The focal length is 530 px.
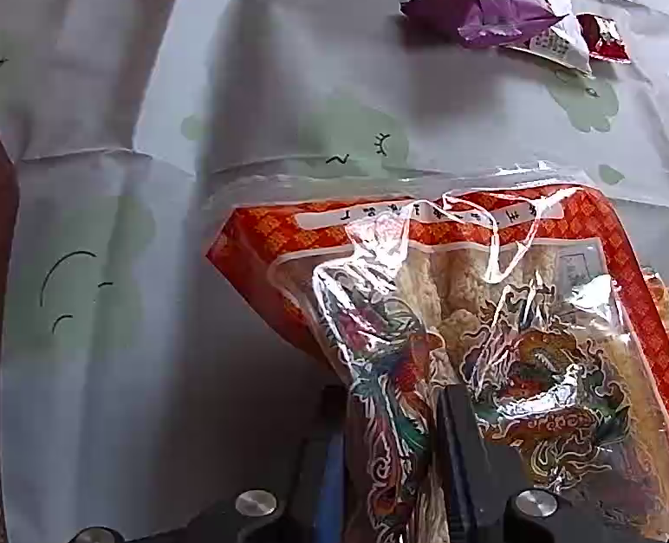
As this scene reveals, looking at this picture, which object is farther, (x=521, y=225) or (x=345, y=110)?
(x=345, y=110)

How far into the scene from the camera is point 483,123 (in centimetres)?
20.6

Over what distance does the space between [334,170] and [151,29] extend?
0.357ft

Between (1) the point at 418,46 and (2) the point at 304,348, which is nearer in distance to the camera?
(2) the point at 304,348

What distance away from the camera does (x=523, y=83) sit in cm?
22.2

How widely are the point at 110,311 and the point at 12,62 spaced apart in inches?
5.44

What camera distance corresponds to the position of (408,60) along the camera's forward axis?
21.6cm

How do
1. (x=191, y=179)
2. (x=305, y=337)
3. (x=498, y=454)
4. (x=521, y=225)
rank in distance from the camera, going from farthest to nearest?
1. (x=191, y=179)
2. (x=521, y=225)
3. (x=305, y=337)
4. (x=498, y=454)

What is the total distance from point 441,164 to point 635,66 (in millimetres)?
160

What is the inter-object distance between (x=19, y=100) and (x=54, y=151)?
0.130 feet

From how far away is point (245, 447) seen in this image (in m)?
0.142

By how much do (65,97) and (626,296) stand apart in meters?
0.220

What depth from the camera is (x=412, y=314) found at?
4.92 inches

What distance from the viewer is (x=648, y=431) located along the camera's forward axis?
0.131m

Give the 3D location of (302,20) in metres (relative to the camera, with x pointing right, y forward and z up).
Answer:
(-0.016, 0.219, 0.111)

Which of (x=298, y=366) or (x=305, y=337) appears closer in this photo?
(x=305, y=337)

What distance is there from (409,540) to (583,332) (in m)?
0.081

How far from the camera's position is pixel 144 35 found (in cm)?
20.5

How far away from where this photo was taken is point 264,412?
14.7 cm

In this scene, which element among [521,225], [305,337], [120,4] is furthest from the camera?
[120,4]

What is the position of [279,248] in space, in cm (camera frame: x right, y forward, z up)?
(-1.3, 12.6, 0.5)

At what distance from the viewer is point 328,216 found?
0.438 feet

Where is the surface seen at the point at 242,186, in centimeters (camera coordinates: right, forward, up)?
(-3.2, 17.8, 2.9)
